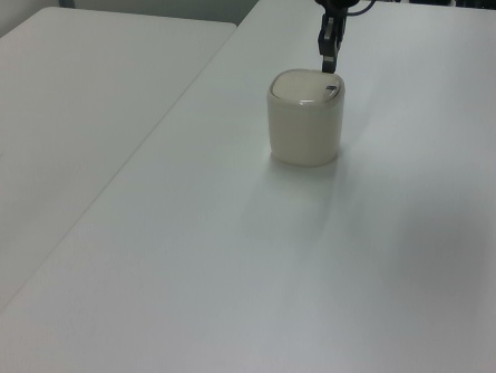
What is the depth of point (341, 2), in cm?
104.9
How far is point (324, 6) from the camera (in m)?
1.059
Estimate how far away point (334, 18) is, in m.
1.063
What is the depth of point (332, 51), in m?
1.097
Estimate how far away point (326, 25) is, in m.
1.071
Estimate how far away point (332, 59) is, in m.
1.134
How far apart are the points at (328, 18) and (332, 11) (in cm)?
1.4
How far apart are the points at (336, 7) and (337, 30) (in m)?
0.045
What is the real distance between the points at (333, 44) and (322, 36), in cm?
2.2
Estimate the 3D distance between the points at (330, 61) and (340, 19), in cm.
8.0
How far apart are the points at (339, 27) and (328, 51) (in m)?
0.043
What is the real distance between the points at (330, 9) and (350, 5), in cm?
3.1
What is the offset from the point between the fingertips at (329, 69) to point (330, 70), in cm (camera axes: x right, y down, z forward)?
0.0, 0.4, -1.5
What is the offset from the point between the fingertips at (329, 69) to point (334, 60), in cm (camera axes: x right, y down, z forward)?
0.6, -1.1, -2.2
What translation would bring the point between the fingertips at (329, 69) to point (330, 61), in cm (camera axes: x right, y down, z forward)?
-0.2, -0.9, -2.6
